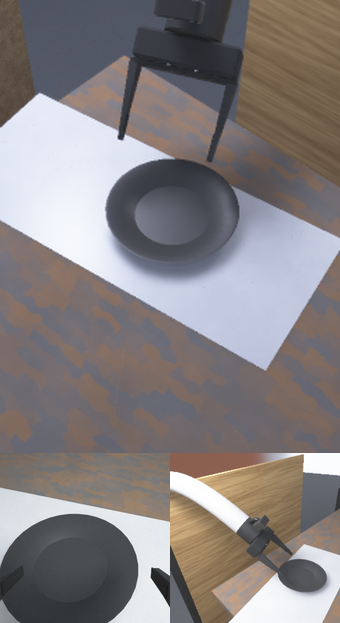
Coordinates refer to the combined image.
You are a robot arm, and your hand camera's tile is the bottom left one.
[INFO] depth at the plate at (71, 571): 8.6 in.
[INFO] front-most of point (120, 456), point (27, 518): Point (27, 518).
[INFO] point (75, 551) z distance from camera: 9.3 in.
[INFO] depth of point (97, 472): 14.4 in.
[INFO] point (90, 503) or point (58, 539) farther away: Point (90, 503).
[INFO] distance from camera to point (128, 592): 7.3 in.
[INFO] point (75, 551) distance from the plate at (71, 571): 1.2 in.
